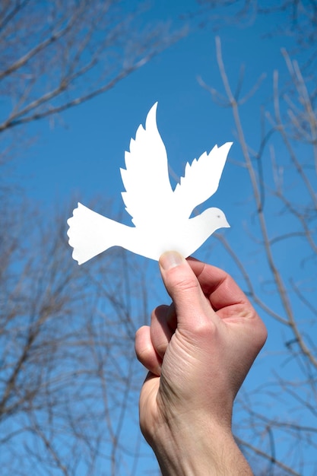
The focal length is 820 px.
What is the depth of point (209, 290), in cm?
81.5
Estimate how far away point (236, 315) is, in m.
0.774
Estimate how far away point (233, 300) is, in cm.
79.4
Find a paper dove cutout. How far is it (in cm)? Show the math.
Position in the image: (154, 203)
Opposite edges: (72, 255), (230, 145)
Apparent size = sqrt((230 - 72)**2 + (255 - 145)**2) = 193 px
True size ~ 18.0 cm
Distance = focal length * true size / apparent size = 820 * 18.0 / 193 = 76.5 cm
